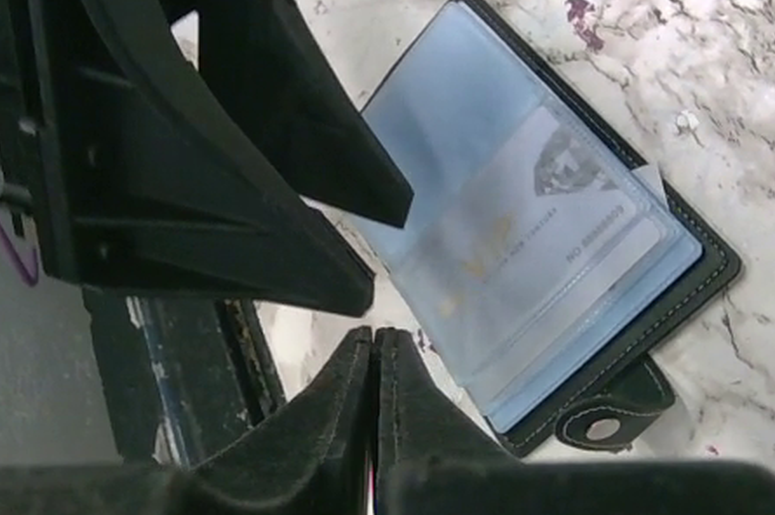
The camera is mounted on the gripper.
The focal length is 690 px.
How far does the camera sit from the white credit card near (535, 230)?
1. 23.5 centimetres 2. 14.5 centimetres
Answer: 1
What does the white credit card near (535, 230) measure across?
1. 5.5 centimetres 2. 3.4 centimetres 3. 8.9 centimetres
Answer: 3
